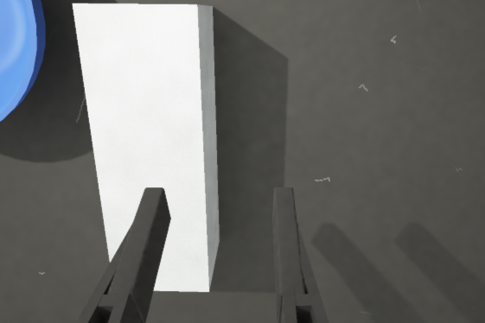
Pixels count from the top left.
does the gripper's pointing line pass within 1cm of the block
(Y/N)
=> N
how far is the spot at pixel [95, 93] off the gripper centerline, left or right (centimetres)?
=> 6.2 left
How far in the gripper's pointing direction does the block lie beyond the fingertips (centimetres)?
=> 4.2
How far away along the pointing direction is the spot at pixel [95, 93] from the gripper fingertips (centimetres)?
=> 4.7
